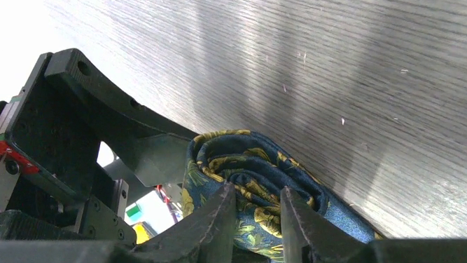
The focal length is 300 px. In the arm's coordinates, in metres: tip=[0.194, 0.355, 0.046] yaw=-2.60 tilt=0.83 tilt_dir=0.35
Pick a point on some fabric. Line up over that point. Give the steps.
Fabric: at (234, 156)
Going straight down, the gripper lands at: (257, 192)
Offset right in the picture ≈ -0.027 m
Offset up in the picture ≈ 0.000 m
Picture right, in the arm's axes = (cos(yaw), sin(yaw)) = (cos(-2.60), sin(-2.60)) = (-0.857, -0.516)
Picture up, in the arm's axes = (-sin(yaw), cos(yaw)) = (0.516, -0.857)
Move = offset right × picture right + offset up × picture up = -0.027 × (-0.857, -0.516) + 0.000 × (0.516, -0.857) = (0.023, 0.014) m
Goal = tip + move = (0.194, 0.355) + (0.023, 0.014) = (0.217, 0.369) m
Length of the move = √(0.023² + 0.014²) = 0.027 m
Lined up before moving (within 0.02 m)? 0.027 ≥ 0.02, so no
